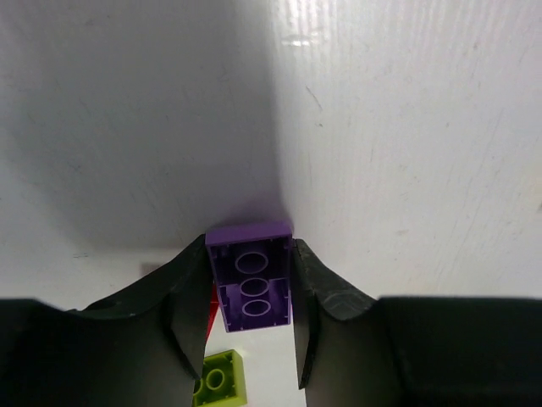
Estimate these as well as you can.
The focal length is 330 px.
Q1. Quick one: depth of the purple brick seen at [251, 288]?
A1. 14.6 cm

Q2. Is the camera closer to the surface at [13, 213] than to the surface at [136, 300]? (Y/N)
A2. N

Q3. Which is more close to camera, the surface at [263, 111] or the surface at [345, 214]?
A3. the surface at [263, 111]

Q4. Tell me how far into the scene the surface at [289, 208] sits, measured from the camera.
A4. 14.4 cm

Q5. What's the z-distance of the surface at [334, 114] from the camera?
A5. 11.5 cm

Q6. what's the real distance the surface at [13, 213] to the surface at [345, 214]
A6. 13.4 cm

